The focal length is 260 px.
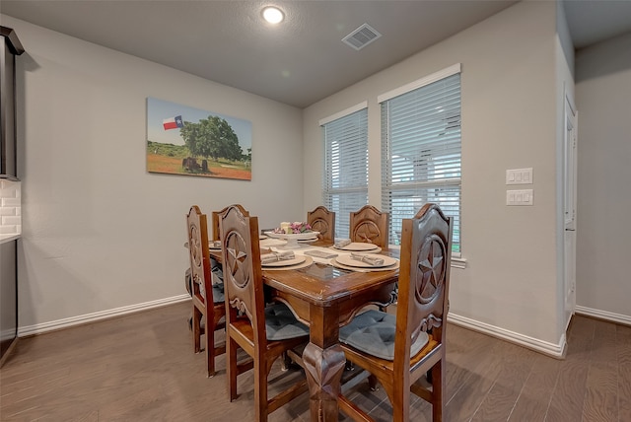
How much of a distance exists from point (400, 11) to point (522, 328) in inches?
104

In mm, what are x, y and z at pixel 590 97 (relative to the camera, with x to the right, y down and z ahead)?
(2588, -1073, 2484)

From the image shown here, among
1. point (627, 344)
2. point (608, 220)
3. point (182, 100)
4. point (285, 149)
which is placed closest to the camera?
point (627, 344)

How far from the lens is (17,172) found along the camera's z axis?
218cm

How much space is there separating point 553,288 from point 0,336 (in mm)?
3891

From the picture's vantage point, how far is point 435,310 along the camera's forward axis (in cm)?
112

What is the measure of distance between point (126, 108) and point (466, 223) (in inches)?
136

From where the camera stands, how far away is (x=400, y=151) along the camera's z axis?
9.46 ft

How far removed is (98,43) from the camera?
2508 millimetres

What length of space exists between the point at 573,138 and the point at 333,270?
2749 millimetres

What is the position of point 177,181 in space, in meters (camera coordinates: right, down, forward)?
(-1.56, -0.33, 2.98)

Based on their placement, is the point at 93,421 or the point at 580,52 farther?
the point at 580,52

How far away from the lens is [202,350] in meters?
1.98

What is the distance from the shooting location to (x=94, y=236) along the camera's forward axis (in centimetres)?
251

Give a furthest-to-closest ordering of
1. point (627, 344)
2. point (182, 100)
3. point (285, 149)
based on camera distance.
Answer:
point (285, 149)
point (182, 100)
point (627, 344)

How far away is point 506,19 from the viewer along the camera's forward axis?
2.08 meters

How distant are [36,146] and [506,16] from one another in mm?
4007

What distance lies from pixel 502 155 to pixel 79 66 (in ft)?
12.5

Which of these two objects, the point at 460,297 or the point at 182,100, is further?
the point at 182,100

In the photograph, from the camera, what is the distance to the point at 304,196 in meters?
4.21

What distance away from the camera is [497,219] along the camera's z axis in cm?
215

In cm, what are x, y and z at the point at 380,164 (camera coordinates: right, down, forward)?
(75, -54, 305)

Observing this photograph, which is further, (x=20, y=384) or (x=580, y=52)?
(x=580, y=52)
